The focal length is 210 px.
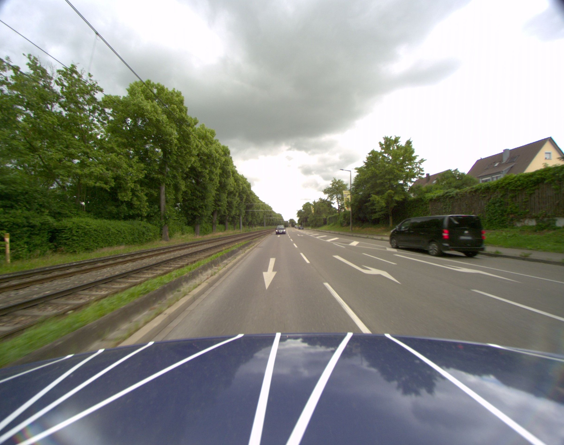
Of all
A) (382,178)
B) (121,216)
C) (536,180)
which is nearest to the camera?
(536,180)

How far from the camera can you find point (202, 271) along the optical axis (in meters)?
6.40

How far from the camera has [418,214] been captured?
24.9m

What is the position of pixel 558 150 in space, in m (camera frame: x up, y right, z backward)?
(10.91, 42.02, -33.16)

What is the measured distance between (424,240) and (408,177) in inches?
639

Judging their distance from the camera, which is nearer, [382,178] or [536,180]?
[536,180]

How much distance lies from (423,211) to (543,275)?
1906cm

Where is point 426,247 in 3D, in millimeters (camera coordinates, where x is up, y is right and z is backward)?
(-1222, 6862, -10185)

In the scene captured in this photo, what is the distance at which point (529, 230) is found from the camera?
1284 centimetres

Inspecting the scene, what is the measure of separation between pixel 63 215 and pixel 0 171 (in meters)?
3.87

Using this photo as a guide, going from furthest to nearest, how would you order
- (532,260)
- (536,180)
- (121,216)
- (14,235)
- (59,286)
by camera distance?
1. (121,216)
2. (536,180)
3. (14,235)
4. (532,260)
5. (59,286)

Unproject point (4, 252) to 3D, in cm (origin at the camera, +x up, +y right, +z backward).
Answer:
(-143, -1334, -993)

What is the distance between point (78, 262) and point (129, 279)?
19.5ft

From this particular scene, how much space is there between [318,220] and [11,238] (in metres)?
70.8

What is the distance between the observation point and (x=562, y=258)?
29.2ft

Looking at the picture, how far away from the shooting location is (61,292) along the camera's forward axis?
6066mm

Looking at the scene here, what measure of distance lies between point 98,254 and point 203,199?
801 inches

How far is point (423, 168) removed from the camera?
2459cm

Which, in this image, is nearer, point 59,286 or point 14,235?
point 59,286

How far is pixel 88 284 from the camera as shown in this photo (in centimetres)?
685

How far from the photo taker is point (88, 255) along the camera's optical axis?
13.0 metres

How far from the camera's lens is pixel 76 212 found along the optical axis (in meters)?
13.5

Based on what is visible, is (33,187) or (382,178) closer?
(33,187)
